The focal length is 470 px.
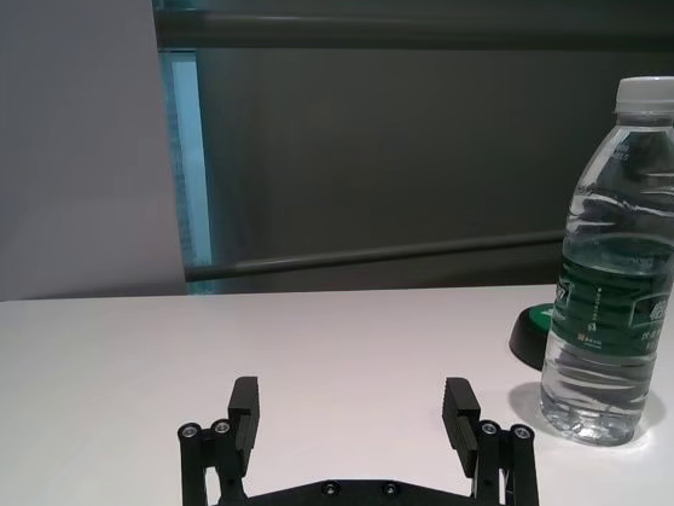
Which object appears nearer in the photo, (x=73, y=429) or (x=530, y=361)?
(x=73, y=429)

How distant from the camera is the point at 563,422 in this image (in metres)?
0.312

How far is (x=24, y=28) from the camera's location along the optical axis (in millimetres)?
445

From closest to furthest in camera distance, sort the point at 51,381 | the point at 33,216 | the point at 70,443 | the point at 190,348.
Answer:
the point at 70,443, the point at 51,381, the point at 190,348, the point at 33,216

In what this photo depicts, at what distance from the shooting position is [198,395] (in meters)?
0.357

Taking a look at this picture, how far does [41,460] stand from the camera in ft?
0.951

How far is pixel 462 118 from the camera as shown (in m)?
0.875

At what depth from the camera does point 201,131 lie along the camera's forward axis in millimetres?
807

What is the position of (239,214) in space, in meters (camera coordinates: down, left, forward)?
(-0.070, 0.177, 0.859)

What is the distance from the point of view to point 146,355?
0.411 metres

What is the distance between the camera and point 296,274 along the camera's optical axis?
2.837 feet

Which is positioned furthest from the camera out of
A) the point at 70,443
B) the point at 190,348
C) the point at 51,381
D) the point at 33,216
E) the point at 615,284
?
the point at 33,216

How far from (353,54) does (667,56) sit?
606 millimetres

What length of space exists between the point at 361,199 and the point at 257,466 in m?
0.653

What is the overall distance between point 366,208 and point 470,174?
211 mm

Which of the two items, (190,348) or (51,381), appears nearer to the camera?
(51,381)

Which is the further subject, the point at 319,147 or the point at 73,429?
the point at 319,147

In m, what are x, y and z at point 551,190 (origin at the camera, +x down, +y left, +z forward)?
(-0.126, -0.429, 0.955)

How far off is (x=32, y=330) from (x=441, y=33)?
0.646 m

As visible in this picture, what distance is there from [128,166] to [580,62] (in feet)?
2.676

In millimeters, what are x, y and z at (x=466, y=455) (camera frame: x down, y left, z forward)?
(60, -38, 139)

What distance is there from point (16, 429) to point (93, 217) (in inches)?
10.14

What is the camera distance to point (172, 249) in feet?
1.775
